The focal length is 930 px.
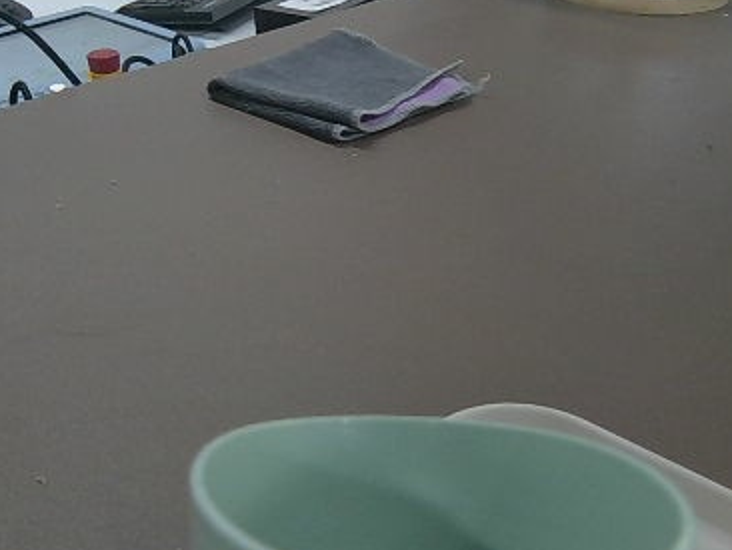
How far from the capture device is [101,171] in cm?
48.4

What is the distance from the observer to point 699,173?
0.485 metres

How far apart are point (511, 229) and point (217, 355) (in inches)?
6.22

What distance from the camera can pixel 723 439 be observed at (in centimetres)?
30.8

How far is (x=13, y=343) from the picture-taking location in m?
0.351

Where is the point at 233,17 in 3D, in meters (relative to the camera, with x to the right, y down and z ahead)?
(-0.162, -0.314, 1.109)

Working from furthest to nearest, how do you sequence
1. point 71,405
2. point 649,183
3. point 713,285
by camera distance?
1. point 649,183
2. point 713,285
3. point 71,405

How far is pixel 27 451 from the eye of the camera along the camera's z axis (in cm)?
30.1

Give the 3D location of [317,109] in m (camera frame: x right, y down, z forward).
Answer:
(-0.028, -0.095, 0.528)

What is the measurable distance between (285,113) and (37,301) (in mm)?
212

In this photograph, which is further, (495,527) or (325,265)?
(325,265)

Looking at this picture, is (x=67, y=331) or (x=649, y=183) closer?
(x=67, y=331)

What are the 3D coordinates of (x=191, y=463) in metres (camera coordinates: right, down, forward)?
(-0.055, 0.059, 0.297)

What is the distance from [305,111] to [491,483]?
1.260 ft

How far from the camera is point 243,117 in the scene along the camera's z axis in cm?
55.0

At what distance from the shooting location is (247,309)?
372mm

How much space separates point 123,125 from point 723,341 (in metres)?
0.351

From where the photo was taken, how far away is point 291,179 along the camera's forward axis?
475 mm

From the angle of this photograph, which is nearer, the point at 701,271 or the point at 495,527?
the point at 495,527

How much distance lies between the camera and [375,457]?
176 millimetres

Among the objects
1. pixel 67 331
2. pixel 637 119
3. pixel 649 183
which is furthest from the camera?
pixel 637 119

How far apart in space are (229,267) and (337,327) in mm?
65

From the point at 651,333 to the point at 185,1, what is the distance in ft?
2.815
